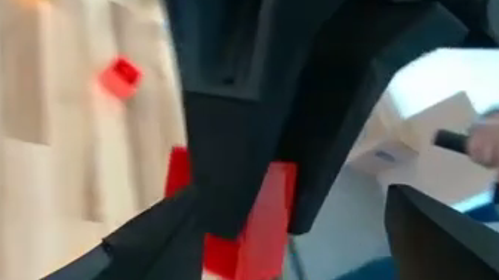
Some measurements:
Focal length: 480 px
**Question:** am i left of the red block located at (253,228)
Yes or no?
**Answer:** No.

